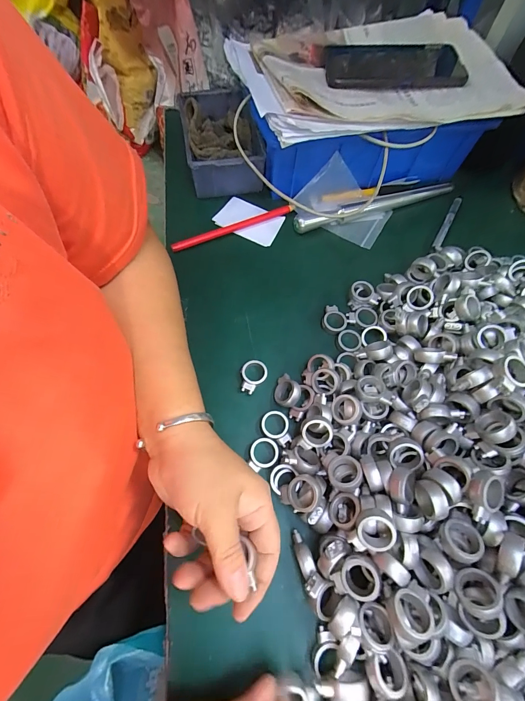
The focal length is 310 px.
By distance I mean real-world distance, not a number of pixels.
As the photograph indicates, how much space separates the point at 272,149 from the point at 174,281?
21.1 cm

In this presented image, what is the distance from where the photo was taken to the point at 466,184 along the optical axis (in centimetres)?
42.8

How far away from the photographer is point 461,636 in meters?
0.202

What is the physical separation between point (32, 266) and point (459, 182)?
1.683 feet

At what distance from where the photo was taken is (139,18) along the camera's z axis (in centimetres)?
152.4

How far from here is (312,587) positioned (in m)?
0.226

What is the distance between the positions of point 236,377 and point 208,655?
21.6cm

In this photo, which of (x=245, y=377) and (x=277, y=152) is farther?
(x=277, y=152)

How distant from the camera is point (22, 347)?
0.140 metres

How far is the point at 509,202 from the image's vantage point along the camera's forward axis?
0.434 meters

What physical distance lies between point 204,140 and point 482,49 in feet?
1.146

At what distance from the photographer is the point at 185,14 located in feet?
4.861

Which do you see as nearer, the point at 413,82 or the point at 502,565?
the point at 502,565

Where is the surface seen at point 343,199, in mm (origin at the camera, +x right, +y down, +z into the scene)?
(107, -201, 415)

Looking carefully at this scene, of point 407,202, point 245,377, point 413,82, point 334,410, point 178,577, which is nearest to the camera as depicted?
point 178,577

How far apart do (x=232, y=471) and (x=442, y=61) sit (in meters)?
0.498

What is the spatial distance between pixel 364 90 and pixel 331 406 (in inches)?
14.18

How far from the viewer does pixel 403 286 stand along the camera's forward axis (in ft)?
1.101

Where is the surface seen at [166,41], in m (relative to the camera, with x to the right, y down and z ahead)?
(-0.470, -1.506, 1.525)

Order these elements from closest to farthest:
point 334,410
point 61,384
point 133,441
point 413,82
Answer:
point 61,384
point 133,441
point 334,410
point 413,82

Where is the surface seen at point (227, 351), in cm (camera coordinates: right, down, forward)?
(-3.7, 0.1, 33.1)

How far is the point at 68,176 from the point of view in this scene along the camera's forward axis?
170 millimetres
